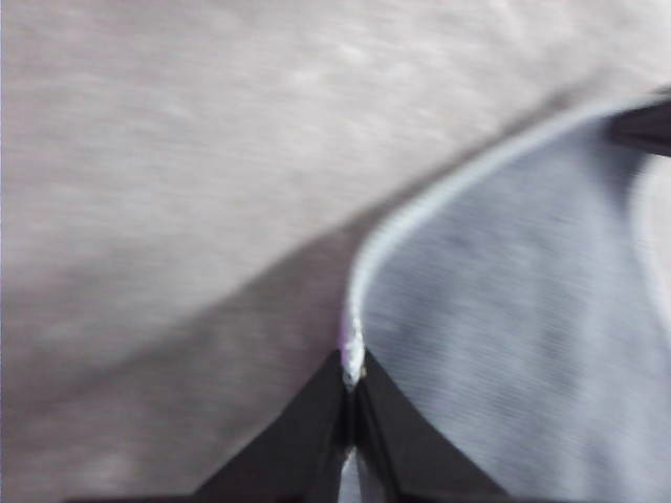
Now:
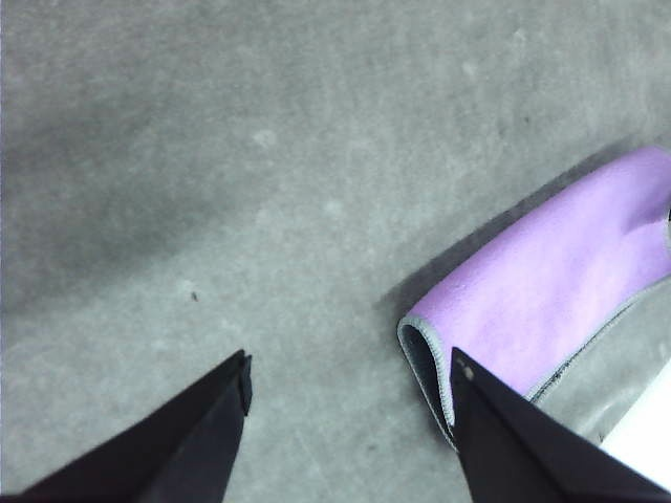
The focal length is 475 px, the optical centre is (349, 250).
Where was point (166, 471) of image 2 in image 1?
on the gripper
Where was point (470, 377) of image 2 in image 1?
on the gripper
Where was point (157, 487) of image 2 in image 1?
on the gripper
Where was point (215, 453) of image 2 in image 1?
on the gripper
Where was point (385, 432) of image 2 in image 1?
out of view
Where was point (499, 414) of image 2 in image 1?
on the gripper
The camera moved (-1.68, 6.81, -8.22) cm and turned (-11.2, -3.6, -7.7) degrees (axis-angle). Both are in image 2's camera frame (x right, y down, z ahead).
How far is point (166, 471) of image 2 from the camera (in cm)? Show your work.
Same point in image 1: it moves with the camera, so can't triangulate
Estimated depth ~ 7.6 cm
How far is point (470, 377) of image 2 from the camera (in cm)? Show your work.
Same point in image 1: it moves with the camera, so can't triangulate
Estimated depth ~ 10.8 cm
